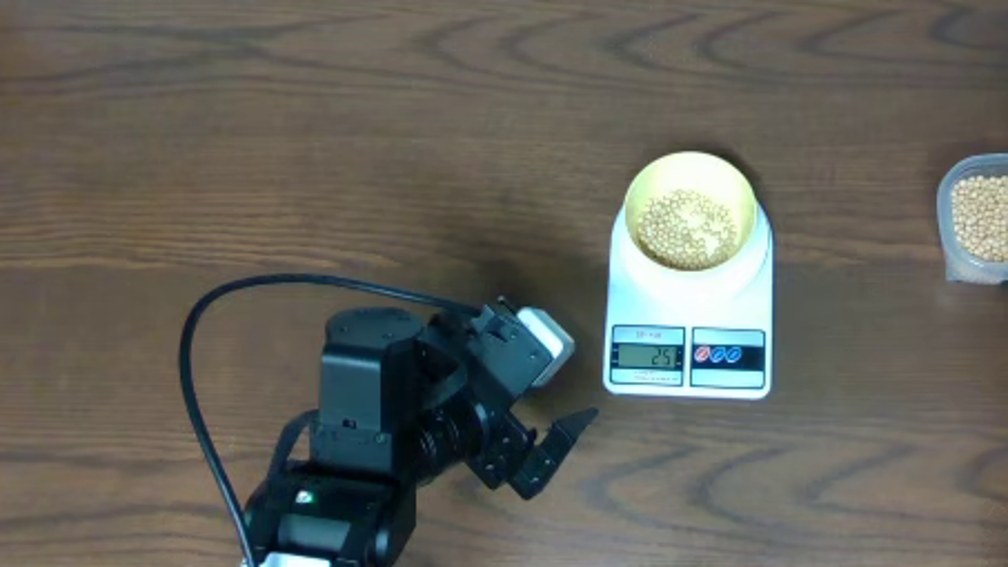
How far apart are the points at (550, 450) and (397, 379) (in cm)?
14.8
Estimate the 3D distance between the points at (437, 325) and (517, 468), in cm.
11.8
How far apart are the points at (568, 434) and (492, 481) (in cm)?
6.6
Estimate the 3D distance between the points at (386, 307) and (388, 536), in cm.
14.5
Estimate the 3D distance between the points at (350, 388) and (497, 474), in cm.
16.2
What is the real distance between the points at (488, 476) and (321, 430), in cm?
15.4
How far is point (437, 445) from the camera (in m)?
0.66
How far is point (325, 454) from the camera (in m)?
0.60
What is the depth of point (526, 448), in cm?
69.1
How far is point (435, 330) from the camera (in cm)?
73.7
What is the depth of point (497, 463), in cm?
70.9
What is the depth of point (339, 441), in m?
0.60
